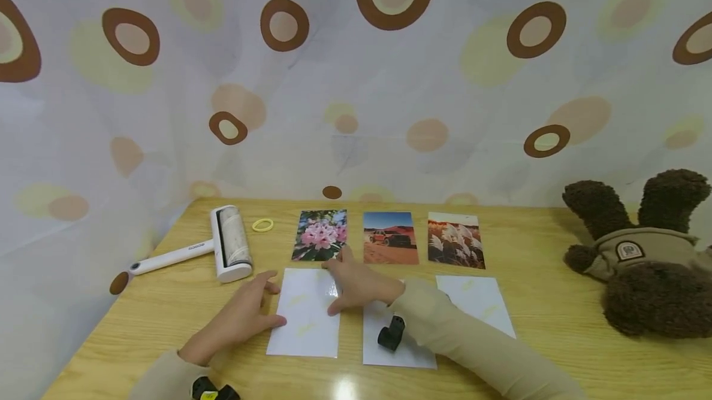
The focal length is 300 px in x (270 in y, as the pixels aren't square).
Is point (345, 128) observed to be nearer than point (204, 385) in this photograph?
No

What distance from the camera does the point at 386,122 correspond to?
1.768 ft

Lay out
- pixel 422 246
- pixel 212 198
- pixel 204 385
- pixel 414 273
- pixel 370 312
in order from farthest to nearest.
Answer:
1. pixel 212 198
2. pixel 422 246
3. pixel 414 273
4. pixel 370 312
5. pixel 204 385

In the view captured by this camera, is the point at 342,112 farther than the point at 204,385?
Yes

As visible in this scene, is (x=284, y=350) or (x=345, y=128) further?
(x=345, y=128)

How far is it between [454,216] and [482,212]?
70mm

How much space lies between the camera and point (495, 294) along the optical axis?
1.604 feet

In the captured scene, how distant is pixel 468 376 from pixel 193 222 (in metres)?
0.589

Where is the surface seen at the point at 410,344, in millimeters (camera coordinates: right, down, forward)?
(78, 231, 423)

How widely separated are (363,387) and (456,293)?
8.53 inches

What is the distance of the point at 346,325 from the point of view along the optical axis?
0.452 metres

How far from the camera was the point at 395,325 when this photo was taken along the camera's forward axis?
15.27 inches

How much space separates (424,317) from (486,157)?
0.375 m

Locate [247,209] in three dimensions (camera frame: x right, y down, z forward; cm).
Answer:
(-24.2, 2.4, 66.0)

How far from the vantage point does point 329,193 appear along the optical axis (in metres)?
0.672

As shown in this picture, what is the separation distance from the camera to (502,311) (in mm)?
465

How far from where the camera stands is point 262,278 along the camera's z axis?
447 mm

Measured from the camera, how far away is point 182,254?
0.539 m

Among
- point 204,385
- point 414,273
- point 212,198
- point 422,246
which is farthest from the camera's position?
point 212,198

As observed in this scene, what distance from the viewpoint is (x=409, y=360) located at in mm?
408

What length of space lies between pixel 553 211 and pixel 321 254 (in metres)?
0.519

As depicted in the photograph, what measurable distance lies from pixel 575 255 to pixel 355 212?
41.6cm

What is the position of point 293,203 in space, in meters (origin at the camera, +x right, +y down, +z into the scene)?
(-0.143, 0.008, 0.676)
